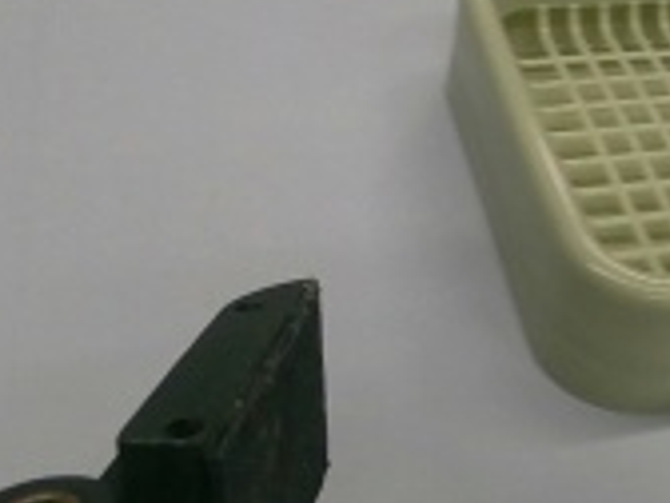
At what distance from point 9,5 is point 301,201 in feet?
0.39

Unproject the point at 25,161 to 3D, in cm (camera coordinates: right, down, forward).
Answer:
(-7.3, -2.1, 22.5)

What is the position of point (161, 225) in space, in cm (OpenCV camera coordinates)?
(-3.9, -0.6, 20.9)

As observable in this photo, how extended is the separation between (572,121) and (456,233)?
3.9 cm

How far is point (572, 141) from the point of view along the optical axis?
198mm

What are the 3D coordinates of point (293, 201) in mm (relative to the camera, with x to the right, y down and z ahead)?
(-9, -12, 212)

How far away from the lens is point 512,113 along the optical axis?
0.18 m

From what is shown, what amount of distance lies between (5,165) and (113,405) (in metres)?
0.08

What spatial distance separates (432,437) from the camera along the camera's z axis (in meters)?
0.17

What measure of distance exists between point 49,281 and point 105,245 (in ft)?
0.05

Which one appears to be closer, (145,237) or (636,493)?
(636,493)

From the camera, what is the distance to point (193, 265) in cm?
19.9

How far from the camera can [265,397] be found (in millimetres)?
82

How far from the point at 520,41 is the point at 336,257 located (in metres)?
0.08

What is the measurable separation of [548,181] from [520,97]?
0.03 meters

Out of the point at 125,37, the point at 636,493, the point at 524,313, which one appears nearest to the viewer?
the point at 636,493

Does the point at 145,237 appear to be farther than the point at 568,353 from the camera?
Yes

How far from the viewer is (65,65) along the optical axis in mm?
250

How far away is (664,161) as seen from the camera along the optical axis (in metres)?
0.19

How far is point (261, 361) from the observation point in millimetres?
85

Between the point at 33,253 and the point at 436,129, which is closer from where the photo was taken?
the point at 33,253

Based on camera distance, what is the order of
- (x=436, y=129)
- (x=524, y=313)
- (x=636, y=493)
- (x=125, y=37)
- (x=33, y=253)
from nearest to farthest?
(x=636, y=493) < (x=524, y=313) < (x=33, y=253) < (x=436, y=129) < (x=125, y=37)

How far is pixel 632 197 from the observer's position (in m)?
0.19
